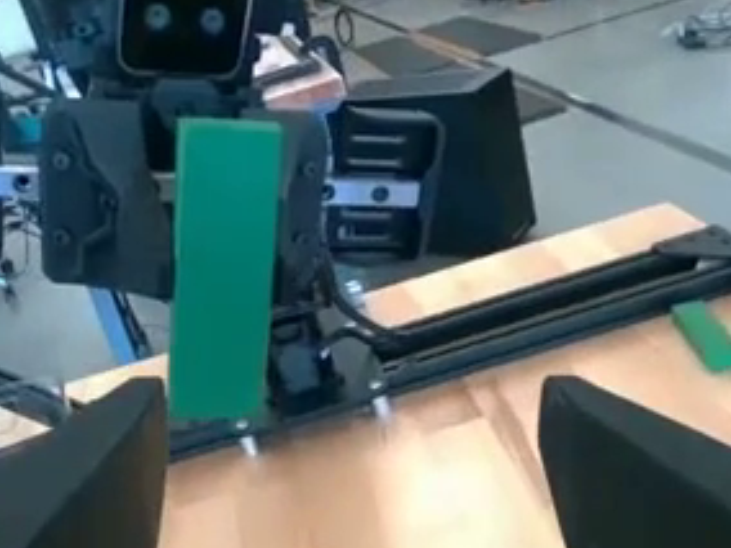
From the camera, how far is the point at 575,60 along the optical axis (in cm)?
455.9

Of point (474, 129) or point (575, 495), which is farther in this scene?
point (474, 129)

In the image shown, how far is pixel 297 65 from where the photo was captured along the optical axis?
1.791 meters

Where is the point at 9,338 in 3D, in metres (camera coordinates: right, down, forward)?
(-1.270, 0.228, 2.848)

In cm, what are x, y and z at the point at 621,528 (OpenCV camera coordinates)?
(2.7, 2.7, 9.0)

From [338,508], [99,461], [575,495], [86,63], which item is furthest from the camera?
[338,508]

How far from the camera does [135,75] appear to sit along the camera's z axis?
280mm

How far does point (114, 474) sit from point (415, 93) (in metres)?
2.533

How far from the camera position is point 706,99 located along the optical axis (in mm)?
3581

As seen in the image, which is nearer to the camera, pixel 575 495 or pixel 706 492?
pixel 706 492

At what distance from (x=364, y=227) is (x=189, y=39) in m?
0.096

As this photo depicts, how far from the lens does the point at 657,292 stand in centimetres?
68.0

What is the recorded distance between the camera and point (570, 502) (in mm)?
102

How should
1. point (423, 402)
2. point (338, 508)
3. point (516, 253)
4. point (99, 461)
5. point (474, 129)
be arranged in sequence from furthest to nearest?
point (474, 129) > point (516, 253) > point (423, 402) > point (338, 508) > point (99, 461)

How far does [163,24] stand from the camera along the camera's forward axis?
279 mm

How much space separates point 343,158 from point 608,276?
1.468 ft

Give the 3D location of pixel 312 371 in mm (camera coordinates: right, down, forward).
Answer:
(-43, 75, 644)

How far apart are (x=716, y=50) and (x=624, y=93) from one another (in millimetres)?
647

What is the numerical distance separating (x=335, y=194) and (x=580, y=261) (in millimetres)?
496

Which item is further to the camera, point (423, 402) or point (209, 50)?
point (423, 402)

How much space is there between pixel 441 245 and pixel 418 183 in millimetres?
2369

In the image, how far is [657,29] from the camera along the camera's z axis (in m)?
4.718

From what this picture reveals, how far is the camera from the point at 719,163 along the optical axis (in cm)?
296.6
